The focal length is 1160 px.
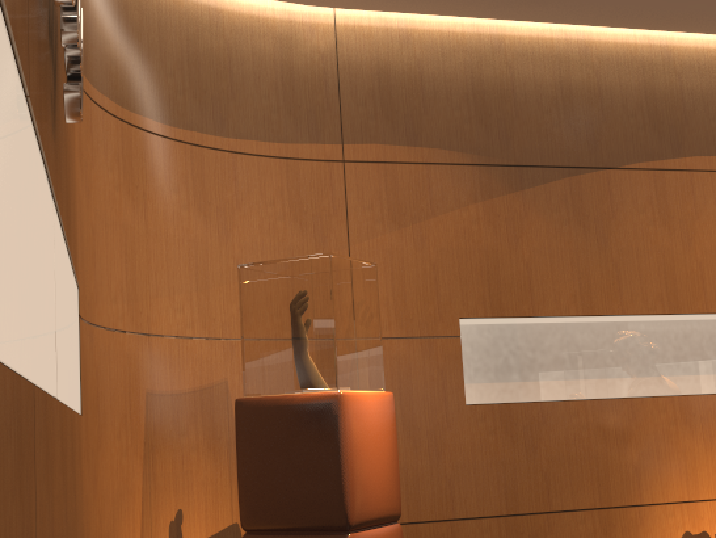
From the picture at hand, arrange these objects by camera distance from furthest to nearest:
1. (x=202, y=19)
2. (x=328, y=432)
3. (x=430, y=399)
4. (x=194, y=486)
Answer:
(x=430, y=399) → (x=202, y=19) → (x=194, y=486) → (x=328, y=432)

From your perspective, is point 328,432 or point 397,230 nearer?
point 328,432

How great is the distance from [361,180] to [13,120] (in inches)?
161

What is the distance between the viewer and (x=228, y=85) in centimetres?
515

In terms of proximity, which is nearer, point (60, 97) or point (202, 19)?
point (60, 97)

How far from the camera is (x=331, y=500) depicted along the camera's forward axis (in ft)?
13.4

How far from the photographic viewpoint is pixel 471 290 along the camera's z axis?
220 inches

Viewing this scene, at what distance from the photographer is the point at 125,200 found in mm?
4441

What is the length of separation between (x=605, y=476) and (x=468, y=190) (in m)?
1.52

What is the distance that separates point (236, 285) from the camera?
5023 mm

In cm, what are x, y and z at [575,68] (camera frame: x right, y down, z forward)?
(110, -102, 601)

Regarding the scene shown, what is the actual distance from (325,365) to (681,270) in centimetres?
258

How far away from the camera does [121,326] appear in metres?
4.31

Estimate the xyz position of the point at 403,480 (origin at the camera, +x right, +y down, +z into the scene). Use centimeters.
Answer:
(20, 96, 532)

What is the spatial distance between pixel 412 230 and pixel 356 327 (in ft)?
4.14

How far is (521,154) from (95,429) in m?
2.76

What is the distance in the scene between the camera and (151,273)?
4583 mm

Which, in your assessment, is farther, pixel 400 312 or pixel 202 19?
pixel 400 312

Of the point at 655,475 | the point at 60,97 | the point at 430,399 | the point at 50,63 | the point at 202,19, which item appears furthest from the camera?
the point at 655,475

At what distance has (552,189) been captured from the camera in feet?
19.2

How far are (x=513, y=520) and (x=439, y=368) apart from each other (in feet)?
2.55

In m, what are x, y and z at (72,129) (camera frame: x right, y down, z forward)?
(-0.86, -0.42, 3.46)

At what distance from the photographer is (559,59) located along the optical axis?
19.6ft
